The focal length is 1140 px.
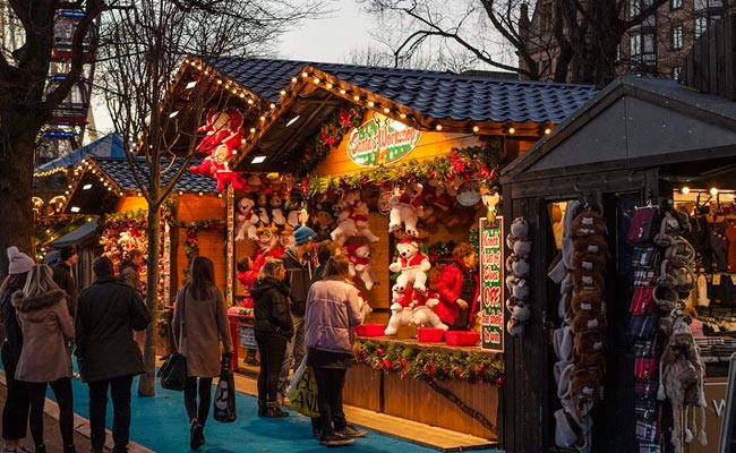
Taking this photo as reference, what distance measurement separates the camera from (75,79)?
60.1 ft

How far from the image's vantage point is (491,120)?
1073 cm

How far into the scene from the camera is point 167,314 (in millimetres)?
20531

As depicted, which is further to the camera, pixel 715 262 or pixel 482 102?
pixel 482 102

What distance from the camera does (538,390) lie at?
966 centimetres

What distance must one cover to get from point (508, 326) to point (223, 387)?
9.56 ft

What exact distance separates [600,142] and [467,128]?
218cm

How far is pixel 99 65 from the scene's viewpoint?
20.6 metres

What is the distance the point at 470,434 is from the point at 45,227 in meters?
24.3

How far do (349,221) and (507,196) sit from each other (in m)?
5.00

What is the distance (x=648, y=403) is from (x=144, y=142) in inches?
335

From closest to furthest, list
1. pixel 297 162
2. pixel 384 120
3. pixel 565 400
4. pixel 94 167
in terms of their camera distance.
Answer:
pixel 565 400
pixel 384 120
pixel 297 162
pixel 94 167

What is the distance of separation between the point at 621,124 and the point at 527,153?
1.27m

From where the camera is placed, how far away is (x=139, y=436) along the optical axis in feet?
38.2

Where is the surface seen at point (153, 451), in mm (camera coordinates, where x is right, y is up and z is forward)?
(-1993, -2088, 10586)

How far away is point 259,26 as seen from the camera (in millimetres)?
18141

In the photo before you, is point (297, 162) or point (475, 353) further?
point (297, 162)

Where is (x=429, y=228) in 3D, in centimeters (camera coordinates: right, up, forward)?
(76, -2, 1404)

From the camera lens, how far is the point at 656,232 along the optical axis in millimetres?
7930

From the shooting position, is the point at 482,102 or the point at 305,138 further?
the point at 305,138

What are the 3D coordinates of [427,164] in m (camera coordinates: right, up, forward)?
(0.64, 0.66, 12.26)

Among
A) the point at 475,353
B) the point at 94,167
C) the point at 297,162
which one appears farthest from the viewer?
the point at 94,167

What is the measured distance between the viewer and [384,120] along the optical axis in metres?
13.7
